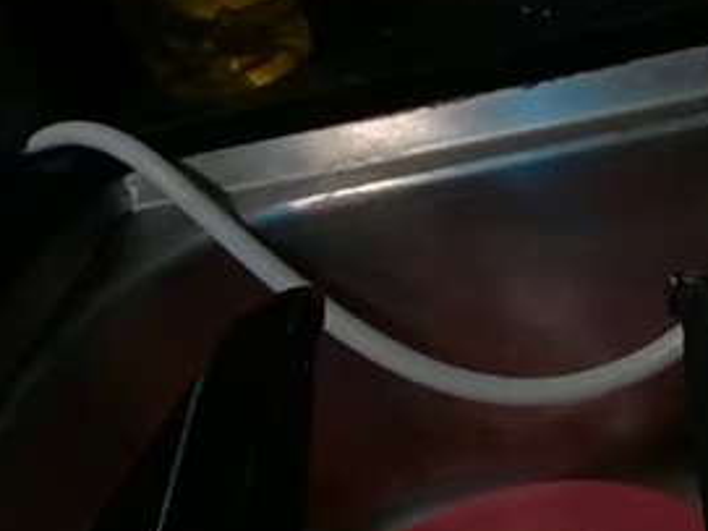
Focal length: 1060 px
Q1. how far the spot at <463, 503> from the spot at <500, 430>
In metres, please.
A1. ~0.044 m

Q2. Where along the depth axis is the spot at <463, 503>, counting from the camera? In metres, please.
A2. ~0.473 m

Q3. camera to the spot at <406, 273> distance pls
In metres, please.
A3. ~0.409 m

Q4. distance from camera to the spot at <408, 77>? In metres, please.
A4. ~0.398 m

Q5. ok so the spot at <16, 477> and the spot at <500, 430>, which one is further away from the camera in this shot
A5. the spot at <500, 430>

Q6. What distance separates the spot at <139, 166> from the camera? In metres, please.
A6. ~0.422 m

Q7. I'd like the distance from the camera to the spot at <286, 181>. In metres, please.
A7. ~0.412 m

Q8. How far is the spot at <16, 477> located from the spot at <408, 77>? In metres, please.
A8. ~0.196 m

